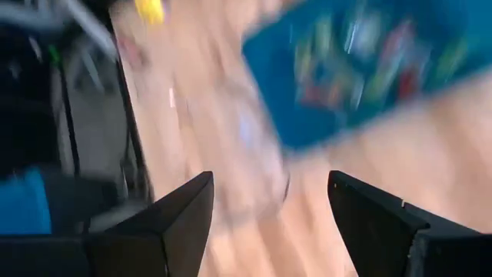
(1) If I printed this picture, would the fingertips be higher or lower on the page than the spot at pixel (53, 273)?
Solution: Higher.
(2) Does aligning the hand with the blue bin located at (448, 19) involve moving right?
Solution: Yes.
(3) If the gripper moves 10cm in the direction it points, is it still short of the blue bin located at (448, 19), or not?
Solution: Yes.
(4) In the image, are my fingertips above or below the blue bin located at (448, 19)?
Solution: Below.
